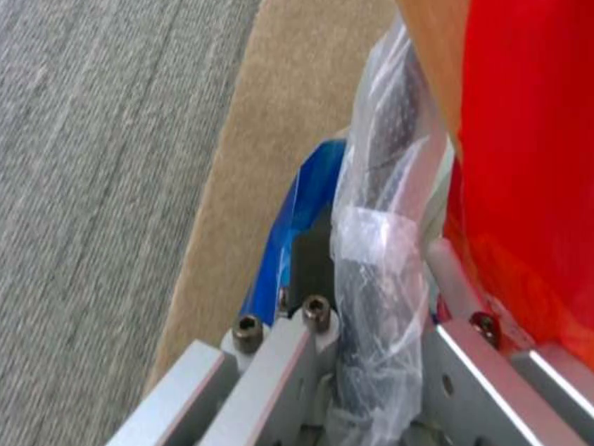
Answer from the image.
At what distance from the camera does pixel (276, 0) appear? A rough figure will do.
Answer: Around 503 millimeters.
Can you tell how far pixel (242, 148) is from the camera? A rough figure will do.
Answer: I'd estimate 425 millimeters.
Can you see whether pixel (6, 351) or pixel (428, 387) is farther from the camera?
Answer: Looks like pixel (6, 351).
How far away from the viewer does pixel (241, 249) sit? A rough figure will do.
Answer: Roughly 390 millimeters.
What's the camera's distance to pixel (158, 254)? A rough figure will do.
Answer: Roughly 376 millimeters from the viewpoint.
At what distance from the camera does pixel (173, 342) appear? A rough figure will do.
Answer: About 350 millimeters from the camera.
